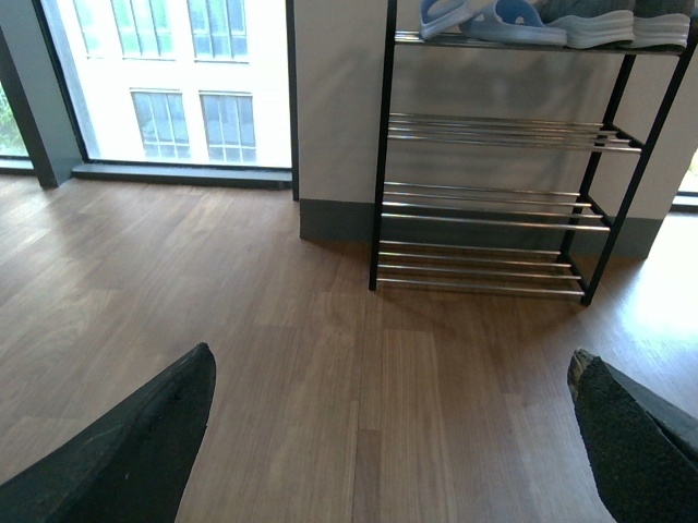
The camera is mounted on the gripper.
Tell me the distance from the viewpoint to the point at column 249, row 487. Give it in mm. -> I'd say 619 mm.
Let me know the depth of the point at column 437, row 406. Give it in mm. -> 734 mm or so.
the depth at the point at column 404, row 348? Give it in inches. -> Estimated at 33.5 in.
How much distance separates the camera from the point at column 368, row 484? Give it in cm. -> It's 62.4 cm away.
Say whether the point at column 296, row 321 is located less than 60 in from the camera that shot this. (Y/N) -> Y
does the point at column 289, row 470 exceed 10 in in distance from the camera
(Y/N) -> Y
